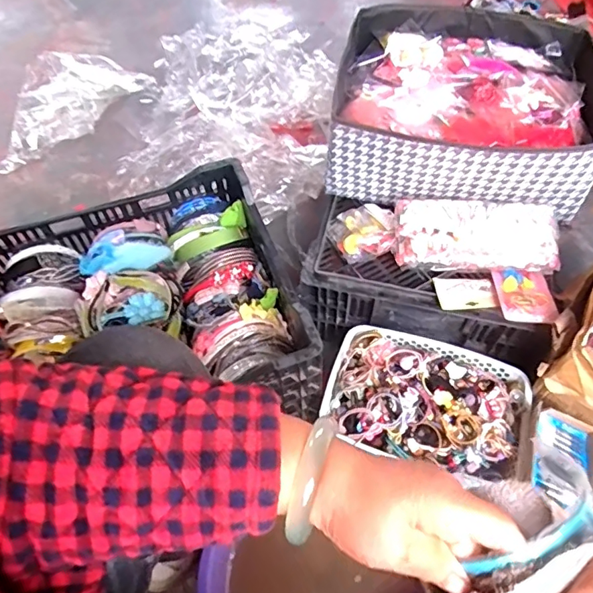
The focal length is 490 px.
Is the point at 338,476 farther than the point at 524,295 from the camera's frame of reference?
No

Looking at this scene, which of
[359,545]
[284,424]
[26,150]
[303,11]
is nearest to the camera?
[359,545]

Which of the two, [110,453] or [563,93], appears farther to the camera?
[563,93]

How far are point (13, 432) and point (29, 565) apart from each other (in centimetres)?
8.2

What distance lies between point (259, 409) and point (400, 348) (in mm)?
525

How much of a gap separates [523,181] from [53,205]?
3.254ft

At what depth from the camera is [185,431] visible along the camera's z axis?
0.934 ft

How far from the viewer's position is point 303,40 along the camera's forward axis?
1.389 meters

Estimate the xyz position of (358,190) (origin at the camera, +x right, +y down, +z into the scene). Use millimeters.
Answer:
(103, -177, 814)

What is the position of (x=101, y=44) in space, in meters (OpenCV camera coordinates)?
(-0.601, -0.779, 1.512)

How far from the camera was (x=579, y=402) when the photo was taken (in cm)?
66.5

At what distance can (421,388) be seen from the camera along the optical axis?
736 millimetres

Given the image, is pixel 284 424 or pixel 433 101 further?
pixel 433 101

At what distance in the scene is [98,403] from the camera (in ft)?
0.958

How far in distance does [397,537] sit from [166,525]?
127 millimetres

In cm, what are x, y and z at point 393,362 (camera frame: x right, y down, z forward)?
(15.3, 10.4, 77.5)

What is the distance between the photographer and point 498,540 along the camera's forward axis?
0.887 feet

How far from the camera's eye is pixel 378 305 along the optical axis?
2.631 feet

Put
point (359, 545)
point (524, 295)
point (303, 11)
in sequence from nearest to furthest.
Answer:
point (359, 545)
point (524, 295)
point (303, 11)

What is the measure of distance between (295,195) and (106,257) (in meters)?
0.456

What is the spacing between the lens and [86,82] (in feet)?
3.934

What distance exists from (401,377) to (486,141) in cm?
37.4

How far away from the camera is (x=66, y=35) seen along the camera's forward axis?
151.6 centimetres
